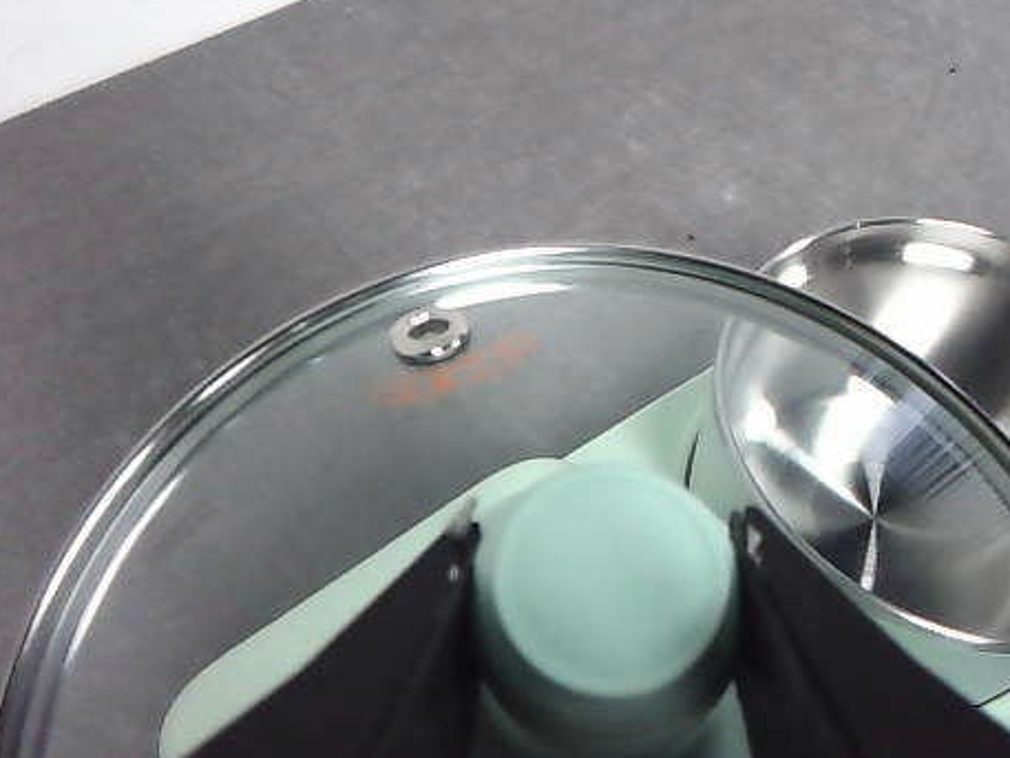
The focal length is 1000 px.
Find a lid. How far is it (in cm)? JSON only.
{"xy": [429, 387], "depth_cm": 17.0}
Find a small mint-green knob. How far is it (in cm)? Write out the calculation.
Position in the image: (602, 580)
Opposite edges: (476, 614), (734, 614)
Span in the image = 734 - 476 = 258 px
Real span ≈ 2.7 cm
Distance from the camera = focal length · real span / span in the image = 1000 · 2.7 / 258 = 10.5 cm
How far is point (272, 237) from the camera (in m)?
0.523
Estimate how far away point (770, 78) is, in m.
0.620
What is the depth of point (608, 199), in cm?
55.4
